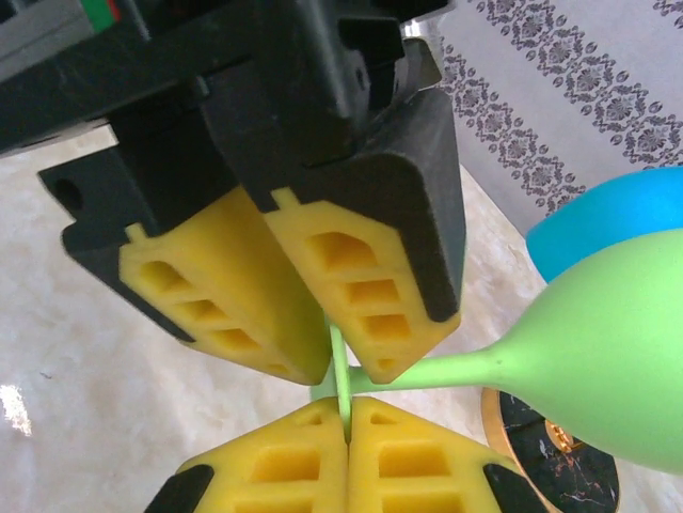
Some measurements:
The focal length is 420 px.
Looking at this photo, what's the depth of the surface at <159, 169> in cm?
7.1
Give me the range from the camera to the surface at <76, 372>. I need it in cm.
24.4
Estimate depth: the surface at <197, 438>. I need it in cm.
25.6
